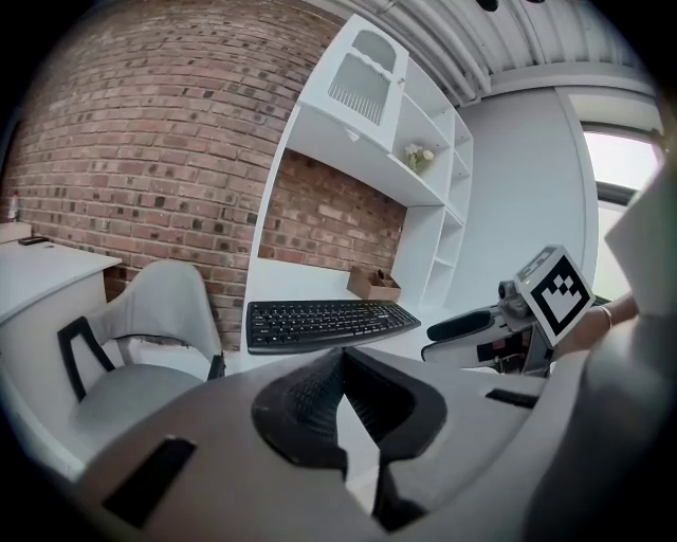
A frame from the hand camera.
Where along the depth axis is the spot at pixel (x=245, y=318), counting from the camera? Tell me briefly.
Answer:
Estimated at 26.0 cm.
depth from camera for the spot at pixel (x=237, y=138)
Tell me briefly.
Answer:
Its depth is about 44.7 cm.
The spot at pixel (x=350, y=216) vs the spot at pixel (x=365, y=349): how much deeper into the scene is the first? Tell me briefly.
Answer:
66.9 cm more distance.
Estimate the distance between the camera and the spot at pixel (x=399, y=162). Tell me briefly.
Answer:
Its depth is about 45.8 cm.
